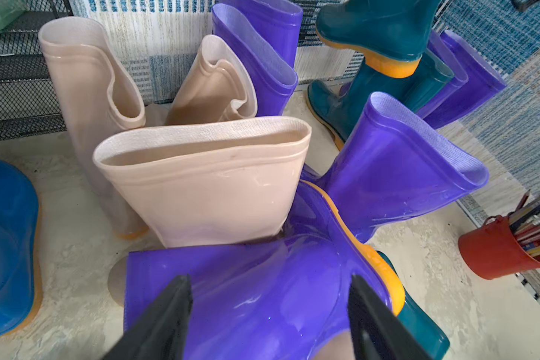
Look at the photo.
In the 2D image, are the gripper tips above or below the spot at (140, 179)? below
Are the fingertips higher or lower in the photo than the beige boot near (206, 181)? lower
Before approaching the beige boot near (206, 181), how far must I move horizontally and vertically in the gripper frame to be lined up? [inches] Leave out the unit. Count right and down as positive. -2.0, 1.1
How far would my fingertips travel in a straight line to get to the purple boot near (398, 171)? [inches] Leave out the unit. 11.7
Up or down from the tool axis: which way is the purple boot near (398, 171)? down
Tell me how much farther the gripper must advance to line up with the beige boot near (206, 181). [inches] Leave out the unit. 4.2
